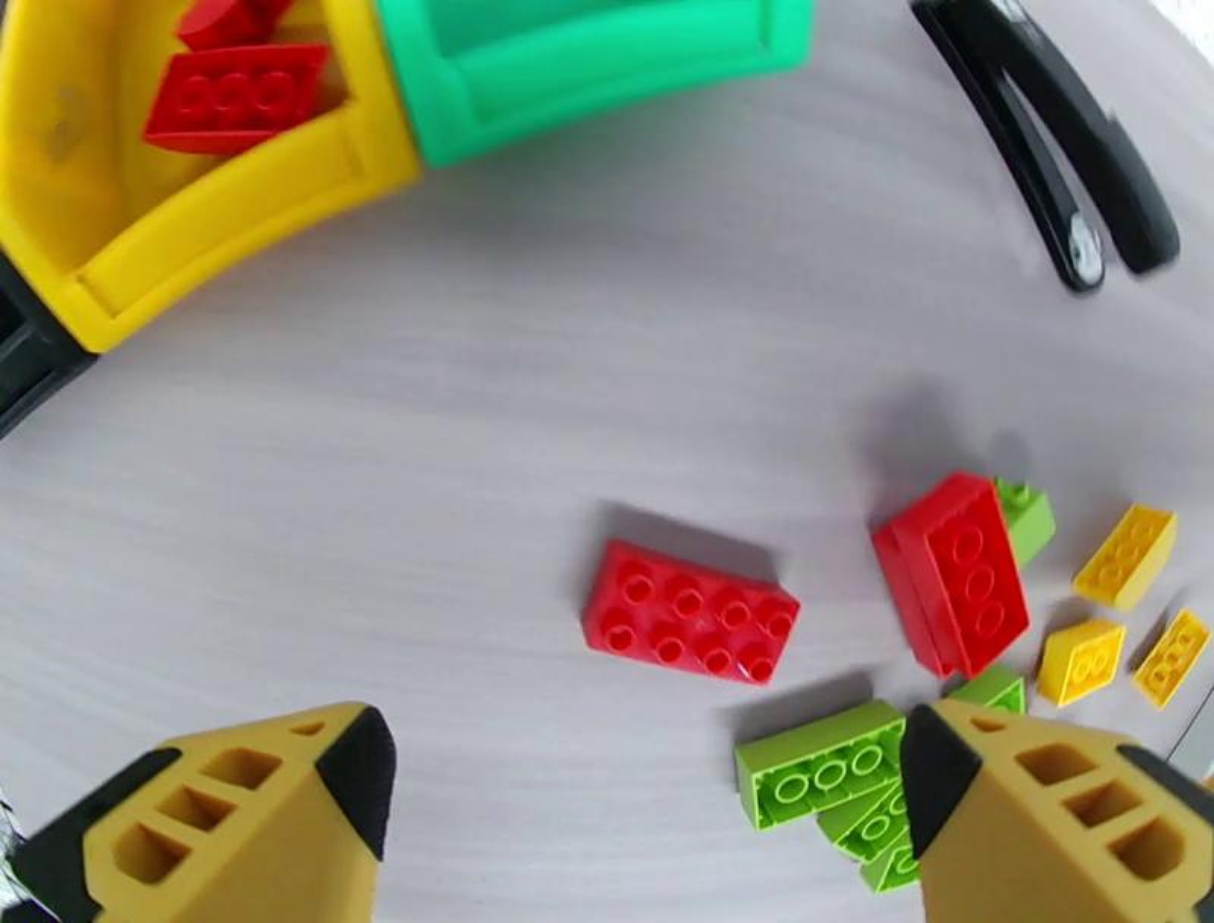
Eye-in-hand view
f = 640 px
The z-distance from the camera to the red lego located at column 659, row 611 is 187 millimetres.
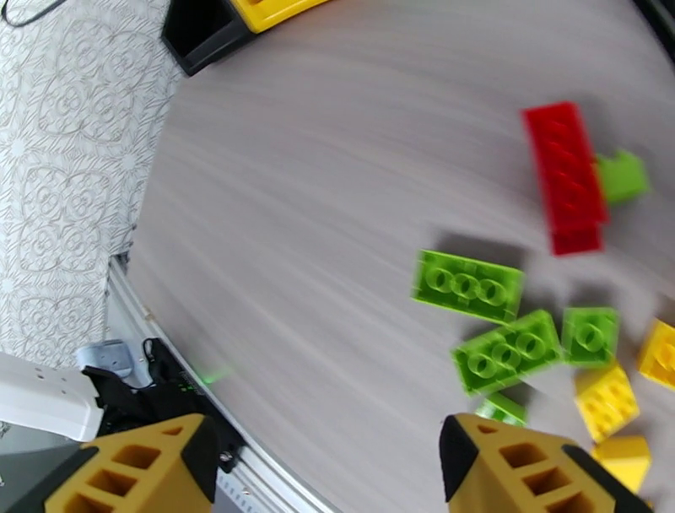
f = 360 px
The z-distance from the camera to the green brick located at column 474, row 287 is 193 millimetres.
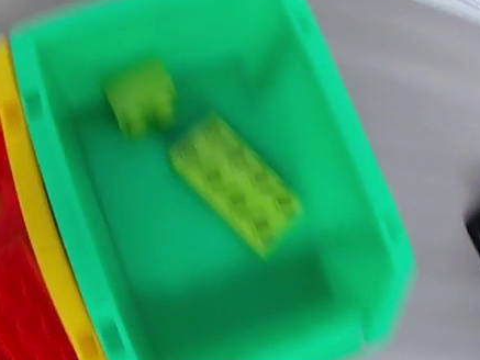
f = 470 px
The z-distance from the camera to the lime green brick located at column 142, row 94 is 206 millimetres.
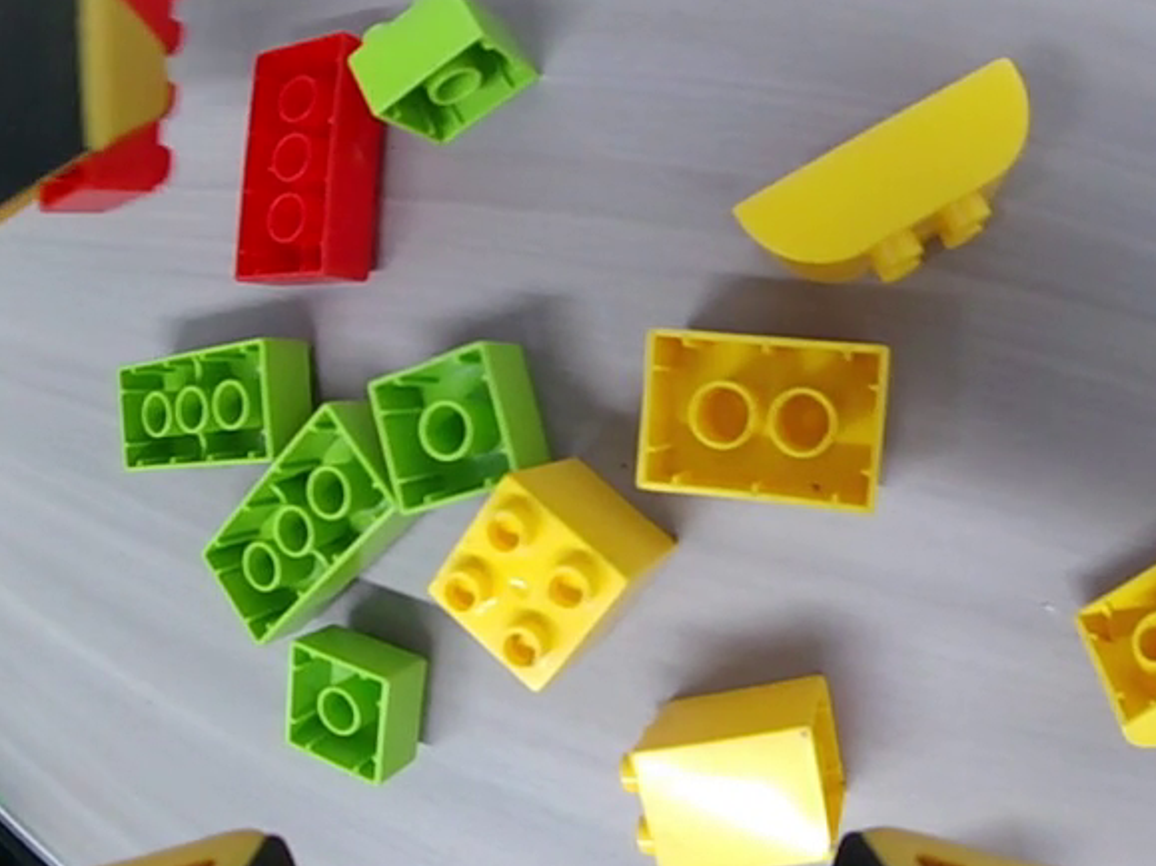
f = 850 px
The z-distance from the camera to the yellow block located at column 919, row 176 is 136 millimetres.
